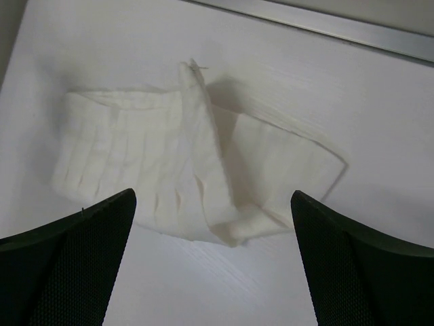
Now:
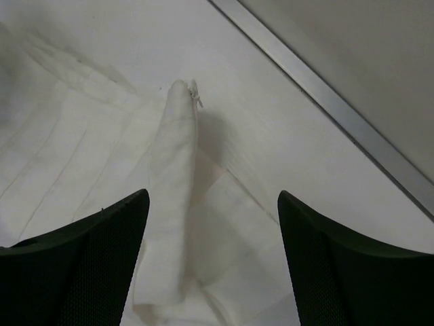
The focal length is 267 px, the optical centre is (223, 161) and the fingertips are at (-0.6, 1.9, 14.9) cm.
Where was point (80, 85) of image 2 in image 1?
[132, 105]
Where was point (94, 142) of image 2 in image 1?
[152, 137]
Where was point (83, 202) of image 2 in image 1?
[159, 177]
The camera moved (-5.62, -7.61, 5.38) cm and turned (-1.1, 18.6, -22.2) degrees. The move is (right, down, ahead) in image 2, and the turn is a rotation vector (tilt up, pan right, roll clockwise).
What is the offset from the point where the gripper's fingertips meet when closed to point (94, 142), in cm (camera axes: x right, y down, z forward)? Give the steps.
Match in image 1: (152, 137)
Lens distortion: small
With the camera's turn undone = (152, 137) rotated by (1.1, -18.6, 22.2) degrees = (67, 81)
Shift in y = 81 - 142 = -61 px
Pixels from centre = 81 - 161 = -80 px
Depth = (focal length · move down - pixels from centre · move ahead) / shift = (267 · (-7.61) - (-80) · 5.38) / (-61) = (-2031.87 - (-430.4)) / (-61) = -1601.47 / (-61) = 26.3 cm
Right of the camera = (x - centre x) · depth / focal length = (94 - 223) · 26.3 / 267 = -12.7 cm
Down from the camera = (y - centre y) · depth / focal length = (142 - 161) · 26.3 / 267 = -1.9 cm
Offset = (right, down, depth) - fingertips = (-12.7, -1.9, 26.3) - (-0.6, 1.9, 14.9) = (-12.1, -3.8, 11.4) cm
Between the fingers? no
